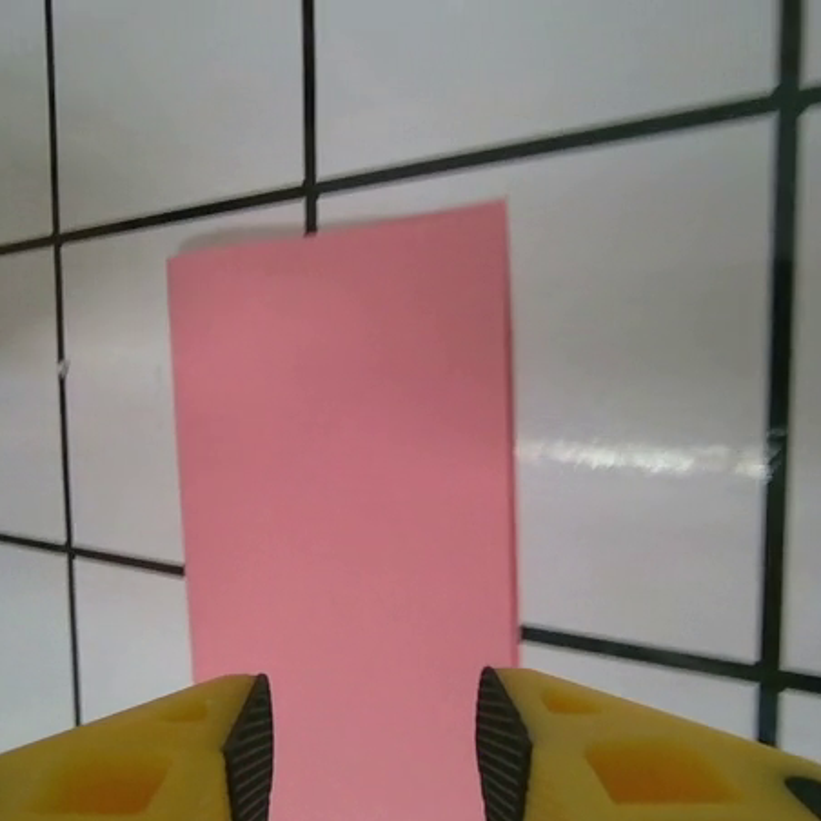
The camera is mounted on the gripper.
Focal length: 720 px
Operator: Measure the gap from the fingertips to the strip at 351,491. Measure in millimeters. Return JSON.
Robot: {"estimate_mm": 83}
